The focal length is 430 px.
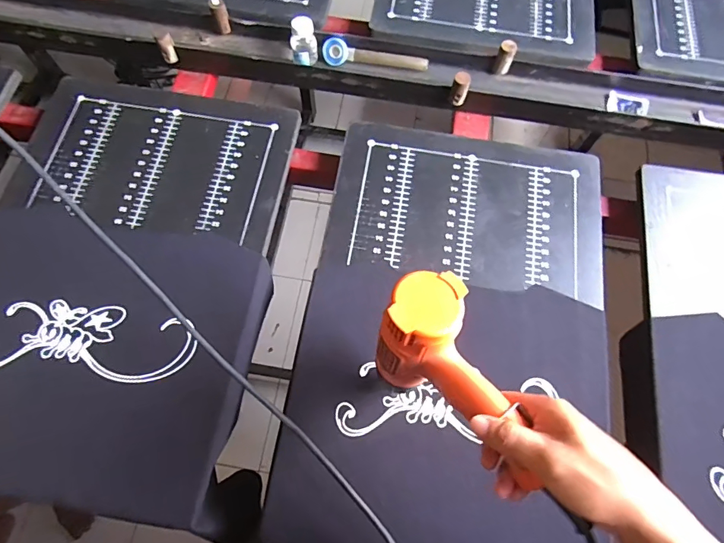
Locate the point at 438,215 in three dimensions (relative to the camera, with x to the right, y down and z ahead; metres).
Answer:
(0.114, -0.083, 0.643)

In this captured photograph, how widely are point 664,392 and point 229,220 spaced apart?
636 millimetres

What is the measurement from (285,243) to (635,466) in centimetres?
137.5

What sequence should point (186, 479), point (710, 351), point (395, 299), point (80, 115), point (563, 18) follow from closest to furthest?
1. point (395, 299)
2. point (186, 479)
3. point (710, 351)
4. point (80, 115)
5. point (563, 18)

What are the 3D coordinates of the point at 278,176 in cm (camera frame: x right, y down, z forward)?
(-12.7, -14.5, 66.4)

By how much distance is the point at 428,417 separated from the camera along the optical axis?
54.2cm

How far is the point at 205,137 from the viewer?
26.96 inches

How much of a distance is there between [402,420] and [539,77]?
611mm

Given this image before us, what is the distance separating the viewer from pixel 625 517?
274 millimetres

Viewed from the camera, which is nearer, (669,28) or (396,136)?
(396,136)

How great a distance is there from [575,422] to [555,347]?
0.939ft

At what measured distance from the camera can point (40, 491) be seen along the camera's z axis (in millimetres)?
528

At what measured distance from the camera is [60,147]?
67.8 centimetres

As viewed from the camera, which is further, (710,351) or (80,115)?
(80,115)

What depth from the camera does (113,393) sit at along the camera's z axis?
54.5 centimetres

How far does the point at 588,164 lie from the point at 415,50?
0.343 m

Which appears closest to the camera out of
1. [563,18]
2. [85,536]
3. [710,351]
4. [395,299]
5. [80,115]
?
[395,299]

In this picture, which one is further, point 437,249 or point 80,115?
point 80,115

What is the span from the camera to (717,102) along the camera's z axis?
2.371ft

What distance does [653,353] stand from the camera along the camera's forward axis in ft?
1.929

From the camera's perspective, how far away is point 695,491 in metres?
0.533

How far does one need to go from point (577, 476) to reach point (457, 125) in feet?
1.927

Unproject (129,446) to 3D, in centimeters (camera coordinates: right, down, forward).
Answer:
(-28.4, 21.3, 53.1)
